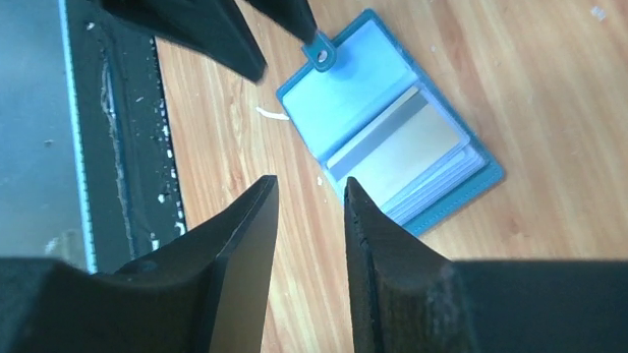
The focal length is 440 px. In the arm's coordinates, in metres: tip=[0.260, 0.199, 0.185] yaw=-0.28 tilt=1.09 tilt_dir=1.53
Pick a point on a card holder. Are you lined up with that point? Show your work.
Card holder: pixel (384, 132)
Going straight down, the gripper lands at: (413, 196)
Offset right in the picture ~ -0.020 m
Offset up in the picture ~ 0.044 m
Picture right, in the arm's axes = (cos(yaw), sin(yaw)) = (cos(-0.28), sin(-0.28)) = (0.961, -0.276)
Picture up, in the arm's axes = (-sin(yaw), cos(yaw)) = (0.276, 0.961)
Move = offset right * picture right + offset up * picture up = -0.020 * (0.961, -0.276) + 0.044 * (0.276, 0.961) = (-0.007, 0.048) m
Goal = tip + move = (0.260, 0.199) + (-0.007, 0.048) = (0.253, 0.247) m
Distance to move = sqrt((-0.007)**2 + 0.048**2) = 0.049 m
Lined up (within 0.02 m)? 0.049 >= 0.02, so no
